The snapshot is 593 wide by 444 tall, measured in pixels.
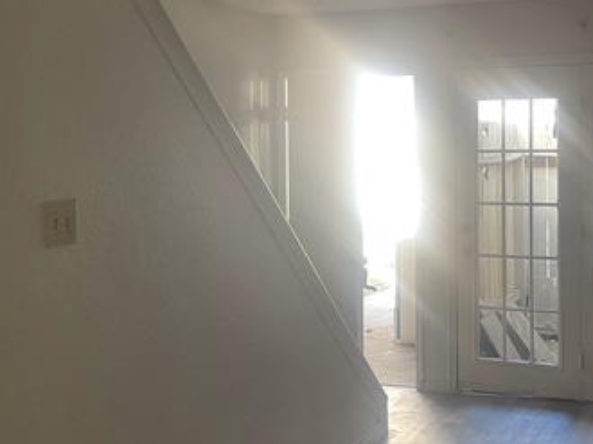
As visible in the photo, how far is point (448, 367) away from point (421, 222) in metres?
0.91

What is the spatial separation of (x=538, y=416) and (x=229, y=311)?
2.32 metres

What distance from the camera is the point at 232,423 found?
3.13 metres

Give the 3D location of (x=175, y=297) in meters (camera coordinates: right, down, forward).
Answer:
(-0.38, 0.24, 2.79)

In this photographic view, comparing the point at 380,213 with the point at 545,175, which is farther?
the point at 380,213

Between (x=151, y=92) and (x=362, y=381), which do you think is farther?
(x=362, y=381)

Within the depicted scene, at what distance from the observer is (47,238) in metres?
2.28

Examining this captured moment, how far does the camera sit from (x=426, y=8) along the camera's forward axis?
5.00 meters

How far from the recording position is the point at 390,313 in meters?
7.97

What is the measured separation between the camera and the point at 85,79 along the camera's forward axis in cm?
238

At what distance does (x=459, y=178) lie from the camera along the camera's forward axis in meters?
5.04

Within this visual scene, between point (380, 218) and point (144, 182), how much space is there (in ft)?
25.2

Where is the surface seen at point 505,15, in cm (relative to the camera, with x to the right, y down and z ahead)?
(122, -121, 482)

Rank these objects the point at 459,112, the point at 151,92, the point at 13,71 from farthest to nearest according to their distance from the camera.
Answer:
the point at 459,112 → the point at 151,92 → the point at 13,71

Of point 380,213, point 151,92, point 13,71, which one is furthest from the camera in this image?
point 380,213

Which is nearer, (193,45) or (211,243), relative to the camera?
(211,243)

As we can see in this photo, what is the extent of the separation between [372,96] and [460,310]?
2.04 m

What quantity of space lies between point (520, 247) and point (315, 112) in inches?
61.8

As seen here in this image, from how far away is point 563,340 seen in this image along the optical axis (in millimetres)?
4861

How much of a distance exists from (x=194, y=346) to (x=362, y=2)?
8.78ft

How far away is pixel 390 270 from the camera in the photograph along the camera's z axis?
1066 centimetres

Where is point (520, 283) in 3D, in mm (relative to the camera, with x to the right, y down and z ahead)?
(1328, 364, 4962)

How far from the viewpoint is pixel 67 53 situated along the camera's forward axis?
2319mm
